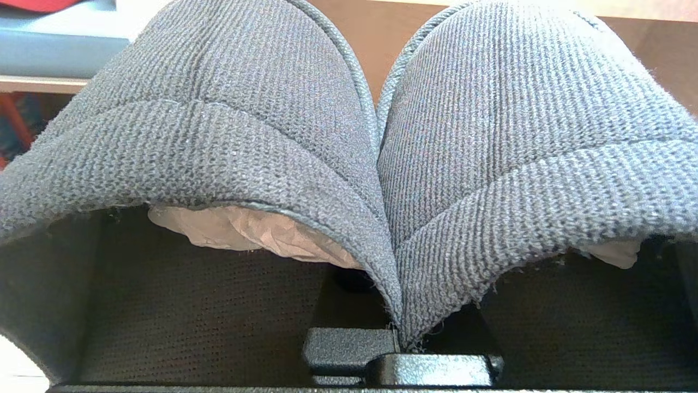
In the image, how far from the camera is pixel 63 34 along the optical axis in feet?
2.00

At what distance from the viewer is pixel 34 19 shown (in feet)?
1.99

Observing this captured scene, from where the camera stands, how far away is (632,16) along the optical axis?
656mm

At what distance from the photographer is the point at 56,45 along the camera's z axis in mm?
621

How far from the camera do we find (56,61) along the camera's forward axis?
2.095ft

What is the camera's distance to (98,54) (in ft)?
2.08
